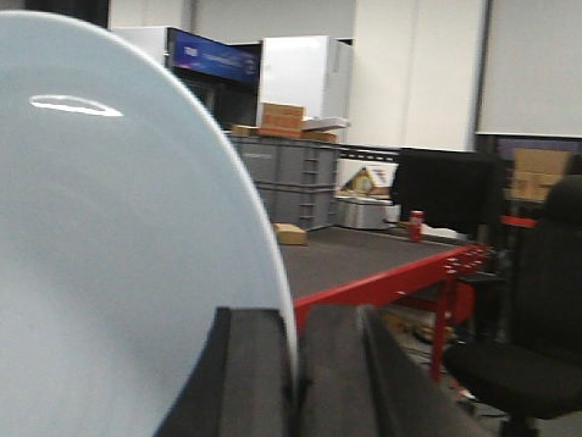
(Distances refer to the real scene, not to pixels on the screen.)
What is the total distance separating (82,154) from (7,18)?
0.126 ft

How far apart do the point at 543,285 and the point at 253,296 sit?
7.213 ft

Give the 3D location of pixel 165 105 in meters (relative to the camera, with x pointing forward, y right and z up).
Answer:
(0.141, -0.030, 0.027)

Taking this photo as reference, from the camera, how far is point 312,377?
9.4 cm

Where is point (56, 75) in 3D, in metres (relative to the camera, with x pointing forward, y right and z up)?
(0.155, -0.061, 0.037)

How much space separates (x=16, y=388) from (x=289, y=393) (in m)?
0.105

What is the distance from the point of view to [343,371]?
0.095 m

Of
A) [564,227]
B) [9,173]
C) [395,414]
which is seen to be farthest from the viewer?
[564,227]

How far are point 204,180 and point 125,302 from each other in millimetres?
39

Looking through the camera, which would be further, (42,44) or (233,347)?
(42,44)

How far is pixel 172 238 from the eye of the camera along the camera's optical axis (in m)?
0.150

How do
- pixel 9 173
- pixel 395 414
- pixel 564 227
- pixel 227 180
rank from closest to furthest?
pixel 395 414, pixel 227 180, pixel 9 173, pixel 564 227

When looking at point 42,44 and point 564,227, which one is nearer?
point 42,44

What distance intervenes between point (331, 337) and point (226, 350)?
1.8 centimetres

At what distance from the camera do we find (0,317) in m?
0.170

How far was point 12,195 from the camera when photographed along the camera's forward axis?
169mm

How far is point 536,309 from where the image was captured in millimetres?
2124

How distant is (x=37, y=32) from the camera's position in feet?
0.494

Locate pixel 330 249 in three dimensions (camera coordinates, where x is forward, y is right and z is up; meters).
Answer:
(1.990, 0.130, -0.102)

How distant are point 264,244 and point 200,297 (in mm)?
25

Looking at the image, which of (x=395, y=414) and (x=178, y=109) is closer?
(x=395, y=414)

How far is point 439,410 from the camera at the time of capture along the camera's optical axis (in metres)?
0.085

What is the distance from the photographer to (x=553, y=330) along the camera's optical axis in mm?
2068
